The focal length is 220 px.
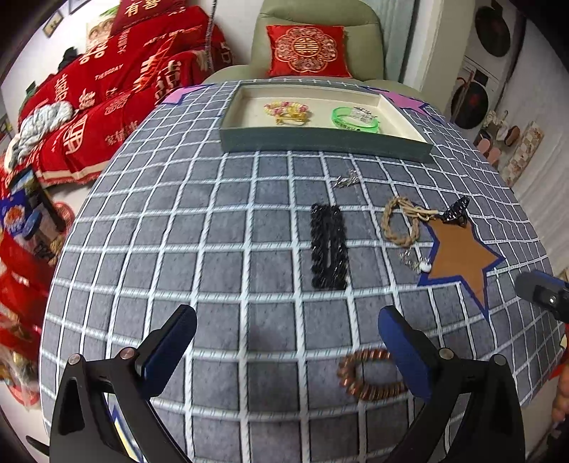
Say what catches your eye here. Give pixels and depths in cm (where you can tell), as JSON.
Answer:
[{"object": "black clip", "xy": [456, 211], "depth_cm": 19.4}, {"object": "black chain bracelet", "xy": [328, 245]}, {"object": "white bead", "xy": [426, 266], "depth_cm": 16.8}, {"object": "pink-yellow bracelet", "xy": [288, 112]}, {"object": "red-covered sofa", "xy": [106, 89]}, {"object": "grey tray", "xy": [320, 141], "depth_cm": 24.2}]

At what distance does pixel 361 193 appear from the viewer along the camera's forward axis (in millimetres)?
217

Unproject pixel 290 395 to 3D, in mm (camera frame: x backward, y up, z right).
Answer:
(-118, -99, 2)

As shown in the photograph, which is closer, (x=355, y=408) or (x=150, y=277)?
(x=355, y=408)

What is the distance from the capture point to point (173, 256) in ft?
0.558

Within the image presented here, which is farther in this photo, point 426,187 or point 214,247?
point 426,187

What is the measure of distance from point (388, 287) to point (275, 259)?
0.311 feet

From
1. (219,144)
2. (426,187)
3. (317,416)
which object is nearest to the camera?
(317,416)

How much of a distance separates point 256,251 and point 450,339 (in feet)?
0.604

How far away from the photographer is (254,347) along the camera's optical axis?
0.445 feet

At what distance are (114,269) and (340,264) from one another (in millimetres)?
205

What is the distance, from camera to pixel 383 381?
0.121 m

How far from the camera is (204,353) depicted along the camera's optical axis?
131 mm

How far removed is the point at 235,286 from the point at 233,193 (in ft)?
0.319

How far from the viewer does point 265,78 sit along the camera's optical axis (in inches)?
31.08

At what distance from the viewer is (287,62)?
2.611ft

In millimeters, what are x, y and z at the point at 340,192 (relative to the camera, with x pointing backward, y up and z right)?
(-217, 53, 55)

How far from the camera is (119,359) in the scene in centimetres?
5.6
